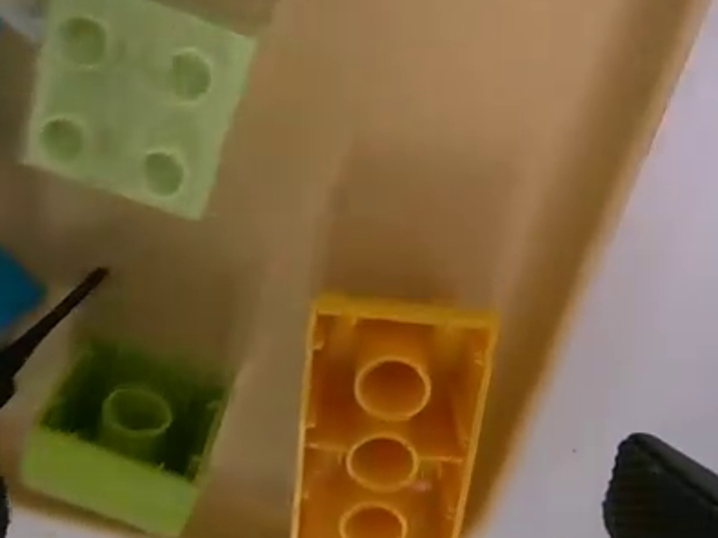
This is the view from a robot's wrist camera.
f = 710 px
How far off is the pale green block near 139,97 from the orange block near 384,457? Report lengths in m. Answer in JSON.
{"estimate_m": 0.078}
Please identify which of the spot at pixel 33,35 and the spot at pixel 149,346 is nearest the camera. Answer in JSON.
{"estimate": "spot at pixel 33,35"}
So how far away from us is the pale green block near 139,97 in this picture? Report lengths in m. Answer in JSON.
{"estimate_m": 0.105}
Calculate the distance from the spot at pixel 137,40 to the spot at pixel 677,522. Report lengths in m. Answer in JSON.
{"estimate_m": 0.094}
distance camera the spot at pixel 137,40
Report lengths in m. Answer in JSON.
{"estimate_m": 0.102}
Camera-to-spot at pixel 677,522 range? Report lengths in m. Answer in JSON.
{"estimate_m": 0.084}
Which has the larger depth value, the orange block near 384,457 or the spot at pixel 89,33? Answer in JSON.
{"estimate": "orange block near 384,457"}
